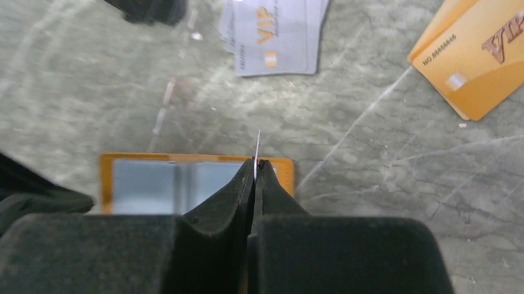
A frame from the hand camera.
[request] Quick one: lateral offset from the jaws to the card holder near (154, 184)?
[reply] Roughly 0.084 m to the left.
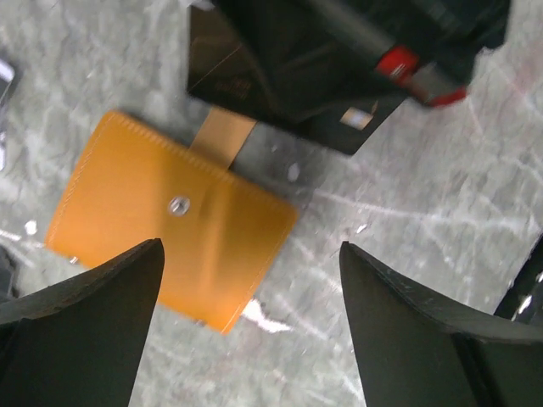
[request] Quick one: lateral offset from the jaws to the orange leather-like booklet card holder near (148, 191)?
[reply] Roughly 0.050 m to the left.
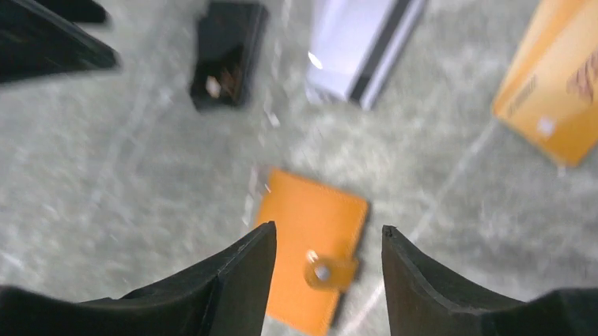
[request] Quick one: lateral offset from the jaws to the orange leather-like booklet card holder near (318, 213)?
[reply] Roughly 0.010 m to the left.
